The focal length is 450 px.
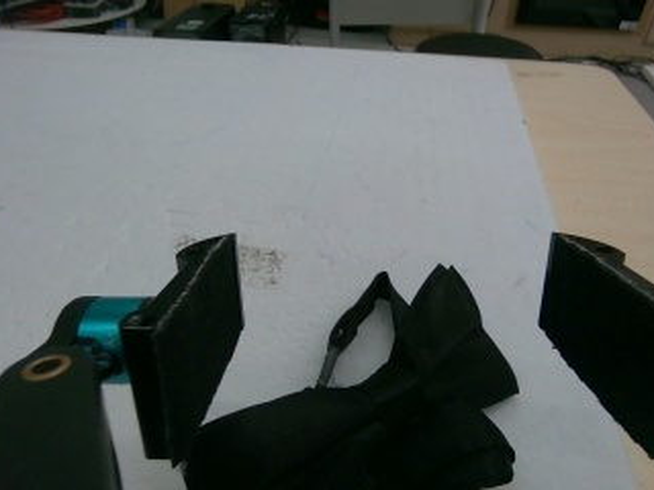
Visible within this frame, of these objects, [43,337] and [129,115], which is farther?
[129,115]

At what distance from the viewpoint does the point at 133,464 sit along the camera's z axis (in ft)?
0.423

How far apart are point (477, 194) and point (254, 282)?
0.122 meters

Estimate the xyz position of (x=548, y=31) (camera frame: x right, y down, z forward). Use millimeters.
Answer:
(1183, -1138, 2300)

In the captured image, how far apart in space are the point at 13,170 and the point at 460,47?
1123 millimetres

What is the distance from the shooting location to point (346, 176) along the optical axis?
0.241 meters

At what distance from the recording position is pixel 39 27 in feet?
8.241

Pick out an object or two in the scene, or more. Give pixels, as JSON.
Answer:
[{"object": "black bow tie", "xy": [424, 376]}]

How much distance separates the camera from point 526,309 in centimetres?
16.8

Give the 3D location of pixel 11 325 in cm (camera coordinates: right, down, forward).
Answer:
(-11.7, 3.0, 16.8)

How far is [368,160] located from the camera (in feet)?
0.831

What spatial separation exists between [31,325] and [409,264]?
147mm

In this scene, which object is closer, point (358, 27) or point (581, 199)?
point (581, 199)

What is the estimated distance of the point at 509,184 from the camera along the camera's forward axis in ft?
0.764

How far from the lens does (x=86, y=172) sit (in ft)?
0.818

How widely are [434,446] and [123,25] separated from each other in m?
3.176

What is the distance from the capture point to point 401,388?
0.119 m

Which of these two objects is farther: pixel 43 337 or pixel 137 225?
pixel 137 225
